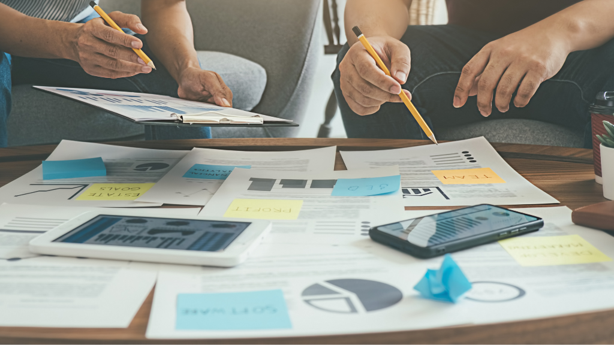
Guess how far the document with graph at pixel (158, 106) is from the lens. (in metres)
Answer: 0.696
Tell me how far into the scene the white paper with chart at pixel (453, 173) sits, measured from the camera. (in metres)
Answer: 0.681
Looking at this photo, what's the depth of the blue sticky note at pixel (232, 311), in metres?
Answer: 0.397
